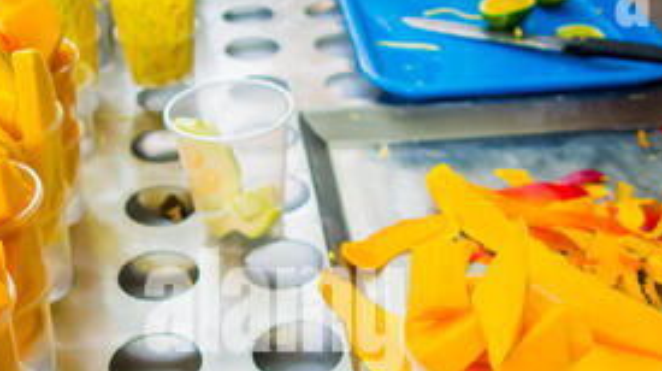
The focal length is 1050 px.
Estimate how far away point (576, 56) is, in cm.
88.8
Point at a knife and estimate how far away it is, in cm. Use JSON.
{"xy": [557, 42], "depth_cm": 89.1}
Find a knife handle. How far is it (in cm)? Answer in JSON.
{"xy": [624, 49], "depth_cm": 86.2}
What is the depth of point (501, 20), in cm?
91.6
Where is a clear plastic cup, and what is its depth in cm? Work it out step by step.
Pixel: (234, 150)
Endpoints: (222, 80), (249, 237)
Apparent size = √((249 - 222)² + (237 - 80)²) = 159 px
Actual size ≈ 10.9 cm
Depth = focal length · actual size / apparent size = 1050 · 10.9 / 159 = 72.0 cm
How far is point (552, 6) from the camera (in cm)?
98.4
